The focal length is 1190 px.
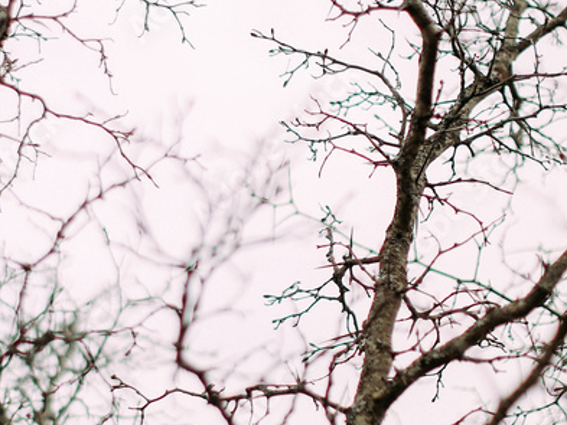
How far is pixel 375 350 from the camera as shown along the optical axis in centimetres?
615

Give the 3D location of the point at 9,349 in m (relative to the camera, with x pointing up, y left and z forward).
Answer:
(-0.54, 1.07, 4.60)

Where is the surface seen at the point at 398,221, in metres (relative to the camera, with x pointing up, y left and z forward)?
(-0.05, -0.60, 6.50)

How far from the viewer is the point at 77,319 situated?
5.00 meters

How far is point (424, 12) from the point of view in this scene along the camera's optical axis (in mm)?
5962

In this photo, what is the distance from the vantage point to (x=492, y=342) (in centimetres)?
601

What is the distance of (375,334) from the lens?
6.20m

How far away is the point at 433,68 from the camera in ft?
20.1

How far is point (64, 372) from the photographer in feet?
16.4

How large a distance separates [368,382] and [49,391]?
1.76 meters

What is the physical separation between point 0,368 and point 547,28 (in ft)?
12.2

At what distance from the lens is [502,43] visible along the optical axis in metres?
6.78

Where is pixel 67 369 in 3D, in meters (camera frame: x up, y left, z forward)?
(-0.67, 0.91, 4.97)

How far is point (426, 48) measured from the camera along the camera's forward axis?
19.9 feet

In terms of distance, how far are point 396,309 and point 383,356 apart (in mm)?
318
